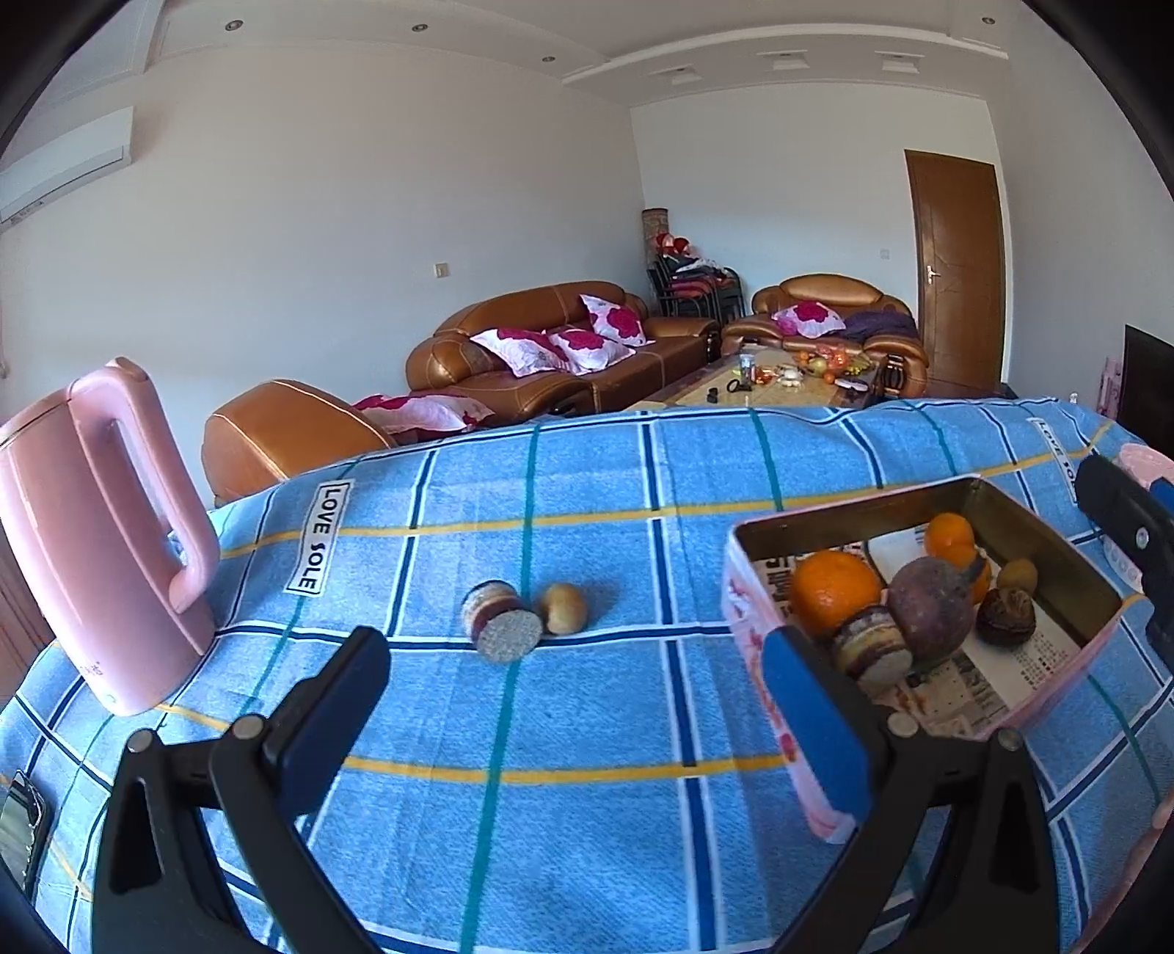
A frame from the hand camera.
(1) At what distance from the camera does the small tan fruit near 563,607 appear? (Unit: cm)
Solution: 21.8 cm
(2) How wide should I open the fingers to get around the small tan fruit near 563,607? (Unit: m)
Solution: 0.023 m
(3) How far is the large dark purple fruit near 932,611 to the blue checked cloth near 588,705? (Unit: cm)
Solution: 15.9 cm
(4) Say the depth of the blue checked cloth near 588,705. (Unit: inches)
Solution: 7.2 in
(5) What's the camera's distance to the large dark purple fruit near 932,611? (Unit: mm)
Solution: 143 mm
